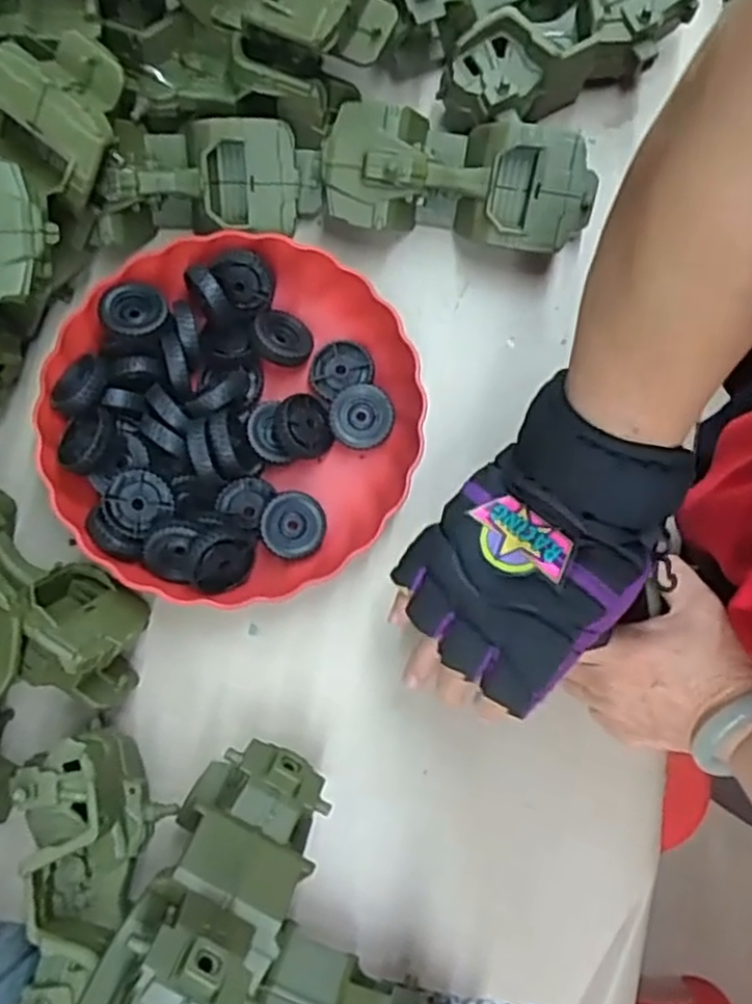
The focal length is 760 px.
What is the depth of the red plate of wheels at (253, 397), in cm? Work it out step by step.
Edges: (34, 415), (426, 415)
Actual size ≈ 26.0 cm
Size in pixels = 426 - 34 = 392 px
Distance = focal length · actual size / size in pixels = 760 · 26.0 / 392 = 50.4 cm
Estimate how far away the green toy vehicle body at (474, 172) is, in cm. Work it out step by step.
Edges: (321, 156), (595, 196)
Actual size ≈ 19.2 cm
Size in pixels = √((595 - 321)² + (196 - 156)²) = 277 px
Distance = focal length · actual size / size in pixels = 760 · 19.2 / 277 = 52.7 cm
